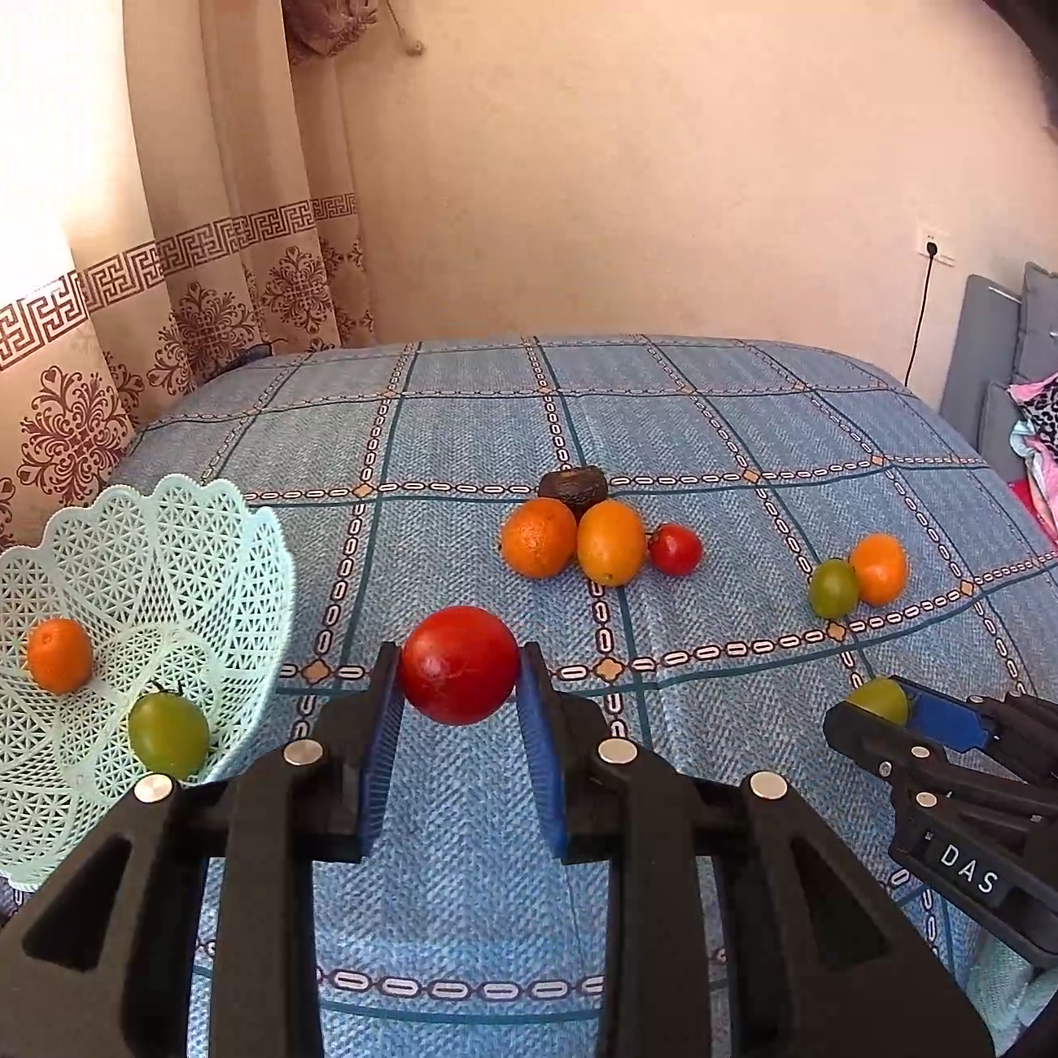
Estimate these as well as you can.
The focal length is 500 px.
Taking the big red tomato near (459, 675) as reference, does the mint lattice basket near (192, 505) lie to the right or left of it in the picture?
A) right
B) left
B) left
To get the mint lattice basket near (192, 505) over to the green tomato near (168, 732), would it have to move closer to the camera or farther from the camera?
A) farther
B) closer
B) closer
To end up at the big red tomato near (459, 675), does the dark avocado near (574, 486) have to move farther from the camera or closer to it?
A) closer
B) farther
A) closer
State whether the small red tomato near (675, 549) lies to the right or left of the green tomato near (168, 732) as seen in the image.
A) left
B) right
B) right
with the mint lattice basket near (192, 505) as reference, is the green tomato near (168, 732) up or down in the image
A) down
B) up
A) down
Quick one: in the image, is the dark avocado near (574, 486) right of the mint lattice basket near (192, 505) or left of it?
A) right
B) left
A) right
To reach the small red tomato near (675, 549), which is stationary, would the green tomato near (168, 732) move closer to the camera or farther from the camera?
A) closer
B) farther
B) farther
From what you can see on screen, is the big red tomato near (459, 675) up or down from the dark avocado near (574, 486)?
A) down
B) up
A) down
